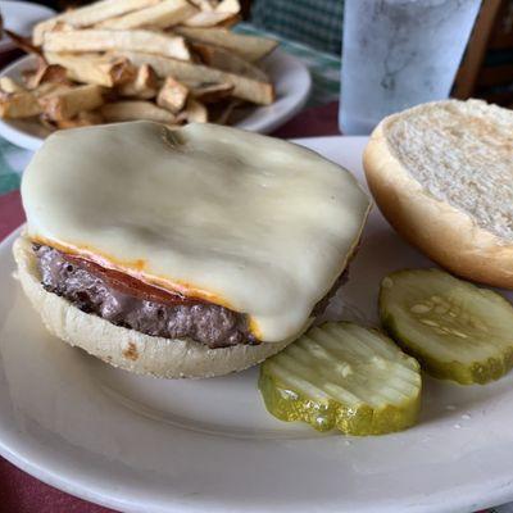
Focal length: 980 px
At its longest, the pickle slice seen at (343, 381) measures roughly 2 in.
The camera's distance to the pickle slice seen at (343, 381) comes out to 12 in.
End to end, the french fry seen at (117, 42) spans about 3 in.
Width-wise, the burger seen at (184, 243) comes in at 4 in.
